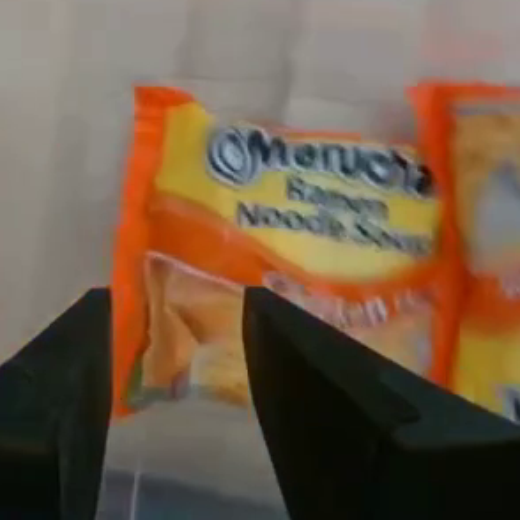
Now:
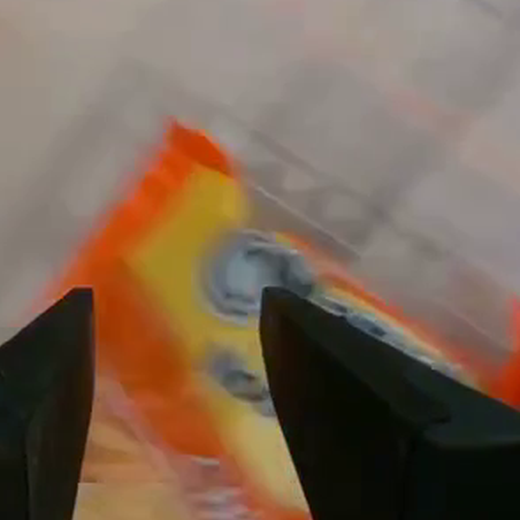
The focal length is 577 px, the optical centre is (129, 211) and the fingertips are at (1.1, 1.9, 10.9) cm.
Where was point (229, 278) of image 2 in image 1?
[225, 155]
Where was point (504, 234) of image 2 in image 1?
[371, 49]
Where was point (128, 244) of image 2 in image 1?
[149, 178]
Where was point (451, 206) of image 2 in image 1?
[327, 51]
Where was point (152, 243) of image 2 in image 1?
[163, 168]
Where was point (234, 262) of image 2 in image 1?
[224, 144]
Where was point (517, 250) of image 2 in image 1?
[385, 54]
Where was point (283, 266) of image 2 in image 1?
[254, 134]
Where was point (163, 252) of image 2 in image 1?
[173, 169]
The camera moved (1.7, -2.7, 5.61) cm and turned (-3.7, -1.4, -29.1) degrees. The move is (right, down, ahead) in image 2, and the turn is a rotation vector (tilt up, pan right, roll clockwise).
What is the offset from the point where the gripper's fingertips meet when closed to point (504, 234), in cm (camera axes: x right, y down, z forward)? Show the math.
Match in image 1: (371, 49)
Lens distortion: small
Corrected for the turn = (371, 49) rotated by (3.7, 1.4, 29.1) degrees = (450, 154)
Shift in y = 154 - 234 = -80 px
Pixels from centre = 154 - 211 = -57 px
Depth = (focal length * move down - pixels from centre * move ahead) / shift = (577 * (-2.7) - (-57) * 5.61) / (-80) = (-1557.9 - (-319.77)) / (-80) = -1238.13 / (-80) = 15.5 cm
Right of the camera = (x - centre x) * depth / focal length = (504 - 129) * 15.5 / 577 = 10.1 cm
Down from the camera = (y - centre y) * depth / focal length = (234 - 211) * 15.5 / 577 = 0.6 cm
From the fingertips = (right, down, depth) - fingertips = (10.1, 0.6, 15.5) - (1.1, 1.9, 10.9) = (9.0, -1.3, 4.6) cm
Between the fingers? no
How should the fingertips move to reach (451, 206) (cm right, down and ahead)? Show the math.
Match in image 1: (327, 51)
Lens distortion: small
Corrected for the turn = (327, 51) rotated by (3.7, 1.4, 29.1) degrees = (409, 134)
Shift in y = 134 - 206 = -72 px
Pixels from centre = 134 - 211 = -77 px
Depth = (focal length * move down - pixels from centre * move ahead) / shift = (577 * (-2.7) - (-77) * 5.61) / (-72) = (-1557.9 - (-431.97)) / (-72) = -1125.93 / (-72) = 15.6 cm
Right of the camera ≈ 8.8 cm
Down from the camera ≈ -0.2 cm
From the fingertips = (right, down, depth) - fingertips = (8.8, -0.2, 15.6) - (1.1, 1.9, 10.9) = (7.7, -2.1, 4.7) cm
Between the fingers? no
